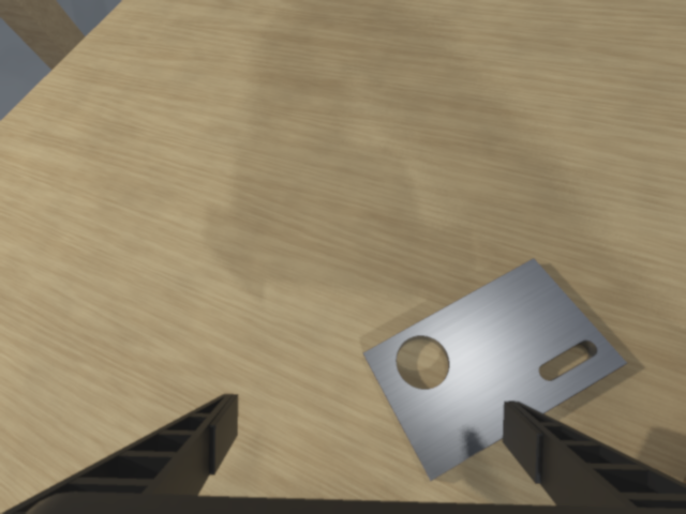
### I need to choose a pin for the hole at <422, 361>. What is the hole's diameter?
1.1 inches

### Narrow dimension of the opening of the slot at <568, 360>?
0.3 inches

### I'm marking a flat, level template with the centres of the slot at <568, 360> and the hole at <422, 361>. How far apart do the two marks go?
2.9 inches

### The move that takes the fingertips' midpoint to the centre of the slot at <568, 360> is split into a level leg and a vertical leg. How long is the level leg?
4.0 inches

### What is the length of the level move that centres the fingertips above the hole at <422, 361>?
1.5 inches

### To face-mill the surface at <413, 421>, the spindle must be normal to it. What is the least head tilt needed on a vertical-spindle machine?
0 deg

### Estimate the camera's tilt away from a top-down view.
27 deg

